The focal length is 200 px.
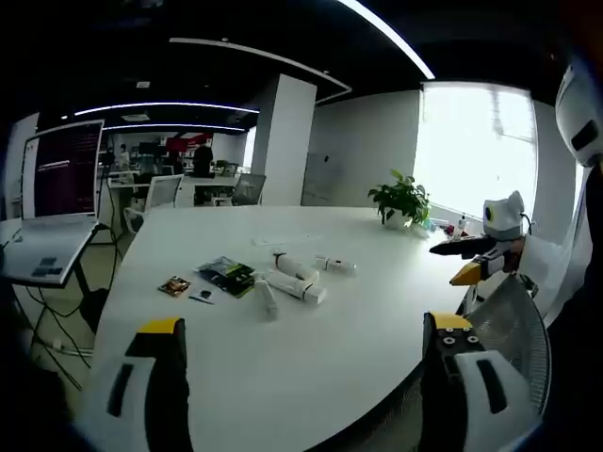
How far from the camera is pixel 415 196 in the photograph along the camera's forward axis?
1.053m

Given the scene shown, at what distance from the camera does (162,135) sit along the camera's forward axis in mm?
4092

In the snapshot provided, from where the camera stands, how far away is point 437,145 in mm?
2078

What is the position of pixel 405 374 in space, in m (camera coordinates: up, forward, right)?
(-0.238, 0.218, 0.160)

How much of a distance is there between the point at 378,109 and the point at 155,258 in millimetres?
3463

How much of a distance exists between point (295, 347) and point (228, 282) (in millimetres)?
222

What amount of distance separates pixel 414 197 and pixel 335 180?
8.861 ft

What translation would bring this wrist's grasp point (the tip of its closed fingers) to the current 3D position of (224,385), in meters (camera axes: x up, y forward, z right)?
(-0.162, 0.057, -0.105)

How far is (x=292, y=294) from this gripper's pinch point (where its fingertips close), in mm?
302

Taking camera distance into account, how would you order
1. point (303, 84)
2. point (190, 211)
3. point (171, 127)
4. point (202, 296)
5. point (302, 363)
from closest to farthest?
point (302, 363) → point (202, 296) → point (190, 211) → point (303, 84) → point (171, 127)

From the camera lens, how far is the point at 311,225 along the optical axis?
3.187 feet

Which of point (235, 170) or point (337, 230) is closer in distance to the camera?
point (337, 230)

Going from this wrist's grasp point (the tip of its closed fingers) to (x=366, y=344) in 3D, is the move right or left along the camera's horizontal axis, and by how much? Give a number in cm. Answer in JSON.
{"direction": "right", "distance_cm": 11.0}

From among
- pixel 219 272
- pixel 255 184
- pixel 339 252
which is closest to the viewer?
pixel 219 272

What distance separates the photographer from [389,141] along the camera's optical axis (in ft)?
8.698

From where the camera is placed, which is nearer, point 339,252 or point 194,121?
point 339,252

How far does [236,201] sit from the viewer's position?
2329mm

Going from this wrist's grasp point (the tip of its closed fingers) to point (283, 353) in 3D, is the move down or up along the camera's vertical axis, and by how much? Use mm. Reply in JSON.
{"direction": "down", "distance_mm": 149}

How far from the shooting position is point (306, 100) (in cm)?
286.6

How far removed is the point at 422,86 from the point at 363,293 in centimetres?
315.4

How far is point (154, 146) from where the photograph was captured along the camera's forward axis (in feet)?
11.707

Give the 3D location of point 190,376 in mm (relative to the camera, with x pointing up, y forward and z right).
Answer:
(-207, 176, -157)

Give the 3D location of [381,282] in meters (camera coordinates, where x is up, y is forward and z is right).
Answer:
(-0.161, 0.507, 0.210)

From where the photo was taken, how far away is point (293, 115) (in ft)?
9.357

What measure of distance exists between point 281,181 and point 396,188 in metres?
2.308

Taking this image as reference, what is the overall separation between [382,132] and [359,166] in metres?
0.725

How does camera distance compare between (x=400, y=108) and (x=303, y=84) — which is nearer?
(x=400, y=108)
